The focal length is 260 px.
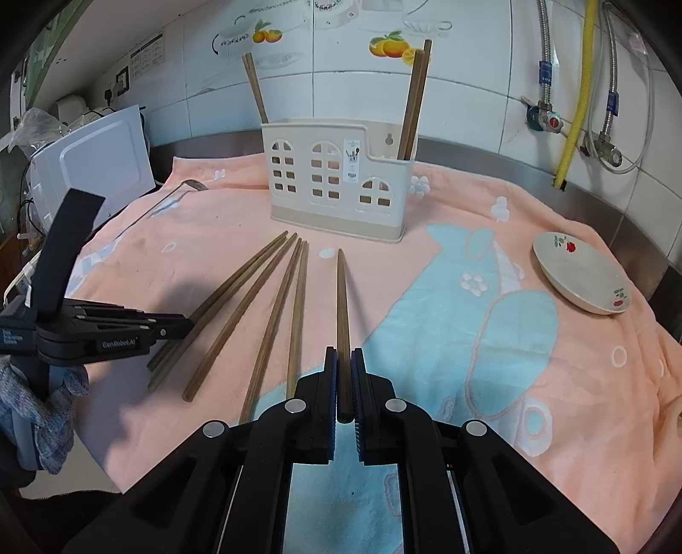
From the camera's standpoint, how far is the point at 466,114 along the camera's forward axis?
1.044 feet

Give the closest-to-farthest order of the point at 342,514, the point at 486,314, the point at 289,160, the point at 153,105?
1. the point at 342,514
2. the point at 486,314
3. the point at 289,160
4. the point at 153,105

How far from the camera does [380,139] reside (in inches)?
11.54

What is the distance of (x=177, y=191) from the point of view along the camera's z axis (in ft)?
1.41

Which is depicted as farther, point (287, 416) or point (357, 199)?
point (357, 199)

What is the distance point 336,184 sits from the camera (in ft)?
0.97

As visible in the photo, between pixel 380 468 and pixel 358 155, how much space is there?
11.43 inches

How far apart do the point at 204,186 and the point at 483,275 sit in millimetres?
517

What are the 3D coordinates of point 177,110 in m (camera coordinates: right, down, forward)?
(-0.403, -0.446, 0.440)

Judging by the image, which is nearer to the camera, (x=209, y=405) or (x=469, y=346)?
(x=209, y=405)

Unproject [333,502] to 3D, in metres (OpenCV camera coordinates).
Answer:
(-0.004, 0.129, 0.121)

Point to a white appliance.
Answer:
[94,158]

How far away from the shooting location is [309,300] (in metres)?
0.25

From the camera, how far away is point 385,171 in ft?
0.88

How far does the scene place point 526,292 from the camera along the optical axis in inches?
10.25

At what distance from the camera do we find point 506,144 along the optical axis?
32.3cm

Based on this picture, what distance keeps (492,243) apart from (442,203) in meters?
0.11

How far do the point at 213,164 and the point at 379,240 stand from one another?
42.5 centimetres

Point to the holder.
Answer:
[337,183]
